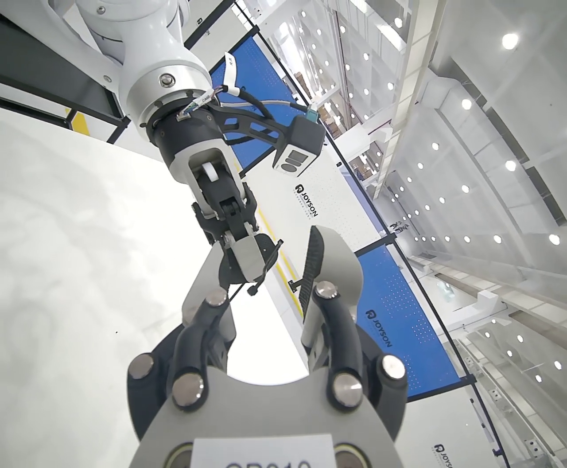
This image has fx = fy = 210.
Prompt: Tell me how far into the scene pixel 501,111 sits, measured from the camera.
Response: 257 cm

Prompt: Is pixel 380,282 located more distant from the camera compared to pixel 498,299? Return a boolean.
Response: false

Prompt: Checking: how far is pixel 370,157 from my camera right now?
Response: 458 cm

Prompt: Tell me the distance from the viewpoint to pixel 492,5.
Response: 197 cm

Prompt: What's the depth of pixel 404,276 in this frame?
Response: 149 cm

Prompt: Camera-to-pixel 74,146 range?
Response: 34 cm

